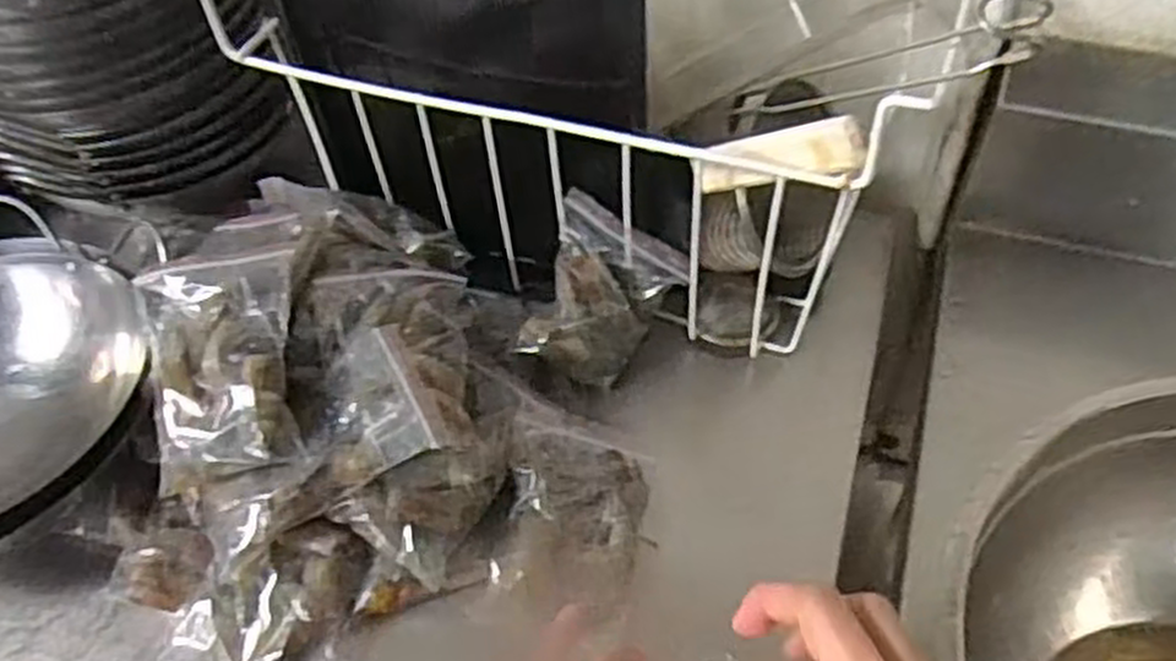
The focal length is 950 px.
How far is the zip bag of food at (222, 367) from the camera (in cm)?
55.5
